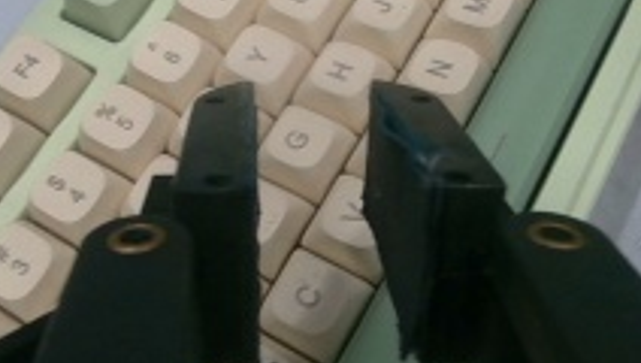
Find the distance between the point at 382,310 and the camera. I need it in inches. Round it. 5 inches
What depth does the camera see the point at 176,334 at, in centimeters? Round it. 6 centimeters
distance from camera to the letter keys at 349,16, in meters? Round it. 0.15 meters
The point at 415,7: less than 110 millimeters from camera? no
